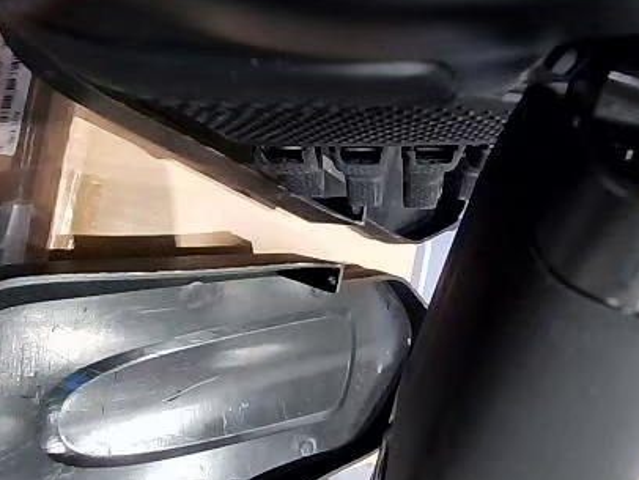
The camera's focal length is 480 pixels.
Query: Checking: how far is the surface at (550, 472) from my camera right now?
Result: Estimated at 0.06 m.
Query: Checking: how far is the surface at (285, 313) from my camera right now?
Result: Estimated at 0.28 m.
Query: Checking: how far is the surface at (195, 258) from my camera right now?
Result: Estimated at 0.23 m.
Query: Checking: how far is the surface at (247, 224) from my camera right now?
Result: Estimated at 0.28 m.
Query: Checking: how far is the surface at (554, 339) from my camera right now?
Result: Estimated at 0.06 m.
